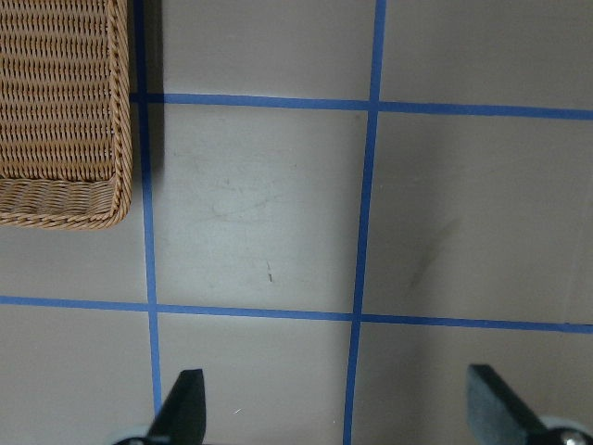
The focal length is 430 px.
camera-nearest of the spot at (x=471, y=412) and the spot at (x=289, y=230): spot at (x=471, y=412)
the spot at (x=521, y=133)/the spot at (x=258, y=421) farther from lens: spot at (x=258, y=421)
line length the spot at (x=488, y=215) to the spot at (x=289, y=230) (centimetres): 21.6
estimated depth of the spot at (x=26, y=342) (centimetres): 52.1
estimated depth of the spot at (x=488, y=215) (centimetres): 46.3
